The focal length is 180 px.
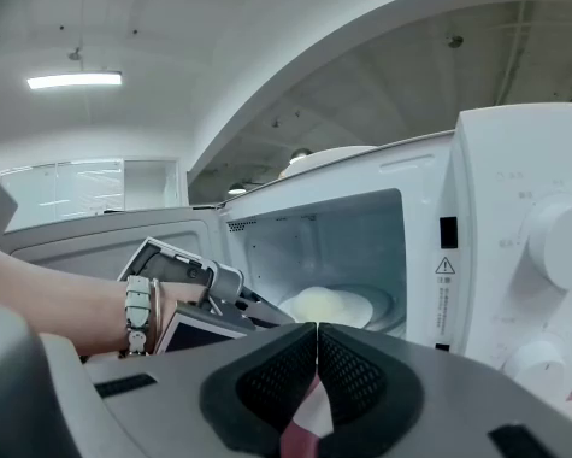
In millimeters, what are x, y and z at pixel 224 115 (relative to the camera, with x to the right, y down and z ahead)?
(-746, -1309, 1927)

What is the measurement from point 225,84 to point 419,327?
8.901 feet

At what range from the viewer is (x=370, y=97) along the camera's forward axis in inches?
104.67

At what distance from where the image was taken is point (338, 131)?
3862 millimetres

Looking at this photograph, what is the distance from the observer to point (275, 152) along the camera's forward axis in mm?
4526

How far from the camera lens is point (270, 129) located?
3.649m

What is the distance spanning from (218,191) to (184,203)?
228.8cm

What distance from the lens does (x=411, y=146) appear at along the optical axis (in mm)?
105

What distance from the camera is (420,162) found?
101mm

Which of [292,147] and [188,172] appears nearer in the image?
[188,172]

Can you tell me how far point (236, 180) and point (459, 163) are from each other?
18.890ft

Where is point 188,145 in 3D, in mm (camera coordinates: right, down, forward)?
(-1778, -1484, 3014)

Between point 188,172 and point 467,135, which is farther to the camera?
point 188,172

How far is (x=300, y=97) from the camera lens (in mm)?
2788

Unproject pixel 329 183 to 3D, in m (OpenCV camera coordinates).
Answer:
(0.039, -0.042, 0.161)

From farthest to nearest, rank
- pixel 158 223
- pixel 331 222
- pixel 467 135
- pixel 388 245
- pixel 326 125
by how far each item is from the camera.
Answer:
pixel 326 125 → pixel 331 222 → pixel 388 245 → pixel 158 223 → pixel 467 135

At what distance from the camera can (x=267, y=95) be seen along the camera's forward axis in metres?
1.466

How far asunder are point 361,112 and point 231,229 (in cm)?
402.6

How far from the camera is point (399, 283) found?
1.092ft

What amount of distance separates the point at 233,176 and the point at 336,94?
3.698m

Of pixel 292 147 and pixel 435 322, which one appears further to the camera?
pixel 292 147

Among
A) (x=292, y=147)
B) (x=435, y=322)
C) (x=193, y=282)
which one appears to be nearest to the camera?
(x=435, y=322)

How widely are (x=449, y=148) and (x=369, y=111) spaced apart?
4.105m
